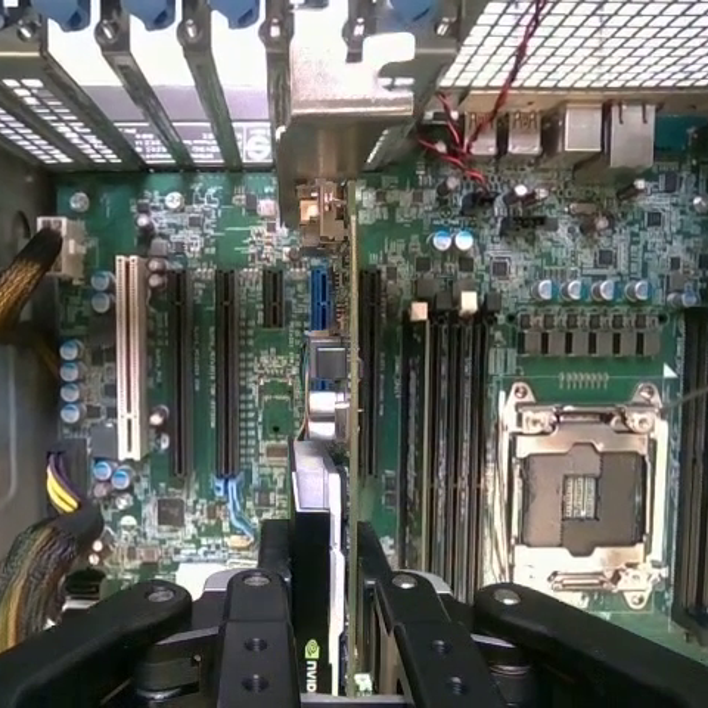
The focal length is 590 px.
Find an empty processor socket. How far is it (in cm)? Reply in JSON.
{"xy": [578, 494], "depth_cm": 25.4}
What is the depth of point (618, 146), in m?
0.219
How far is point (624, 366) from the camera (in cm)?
25.2
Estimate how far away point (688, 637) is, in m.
0.260
